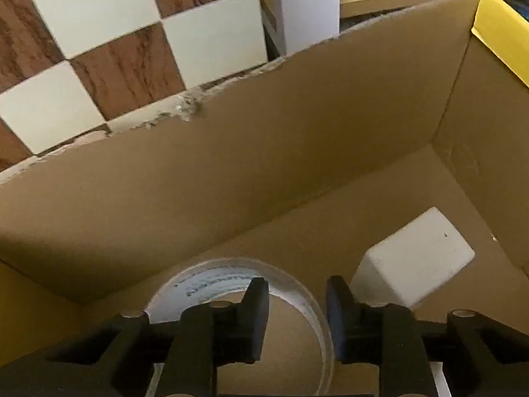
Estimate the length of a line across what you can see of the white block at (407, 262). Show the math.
Real size ≈ 2.9 cm
Edge pixels: (388, 236), (430, 294)
Size in the image = √((430 - 388)² + (294 - 236)²) = 72 px
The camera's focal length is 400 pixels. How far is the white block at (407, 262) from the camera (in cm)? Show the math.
Distance = focal length × real size / size in the image = 400 × 2.9 / 72 = 16.1 cm
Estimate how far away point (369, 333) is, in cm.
9.2
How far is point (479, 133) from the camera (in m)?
0.194
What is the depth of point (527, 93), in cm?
14.7
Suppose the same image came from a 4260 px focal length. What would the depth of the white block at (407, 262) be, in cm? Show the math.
Distance = focal length × real size / size in the image = 4260 × 2.9 / 72 = 171.6 cm
